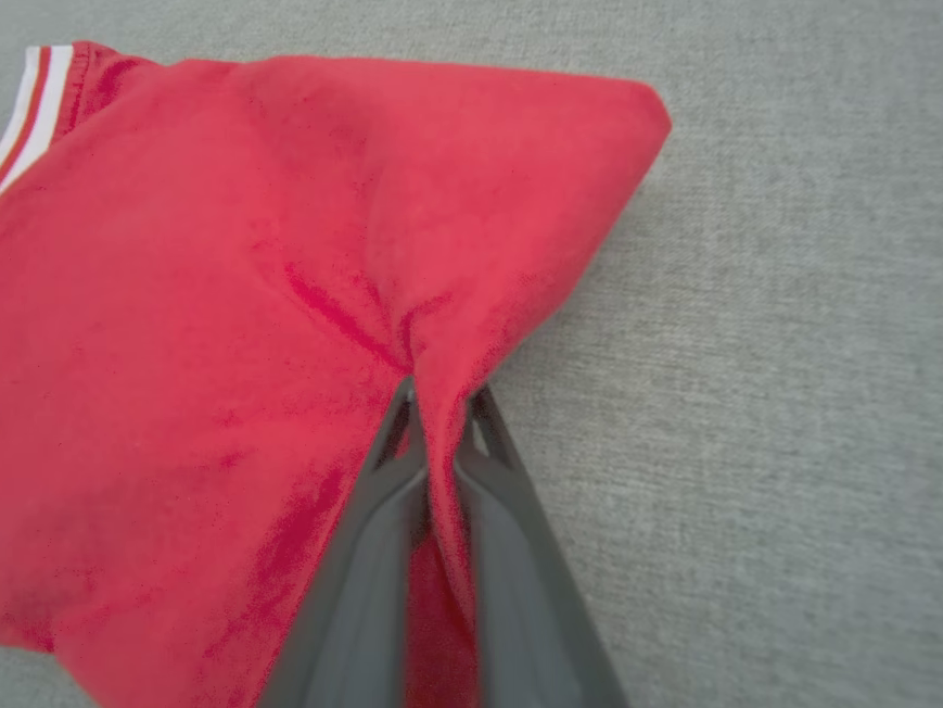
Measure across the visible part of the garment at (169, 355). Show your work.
True size ≈ 16.9 cm
Edge pixels: (65, 667), (268, 60)
Apparent size = √((268 - 65)² + (667 - 60)²) = 640 px
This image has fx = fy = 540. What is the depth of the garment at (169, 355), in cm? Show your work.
Depth = focal length × true size / apparent size = 540 × 16.9 / 640 = 14.3 cm
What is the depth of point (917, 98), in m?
0.138
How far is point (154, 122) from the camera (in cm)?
17.9
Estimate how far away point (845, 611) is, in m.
0.093
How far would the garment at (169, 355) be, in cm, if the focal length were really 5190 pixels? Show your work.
Depth = focal length × true size / apparent size = 5190 × 16.9 / 640 = 137.0 cm
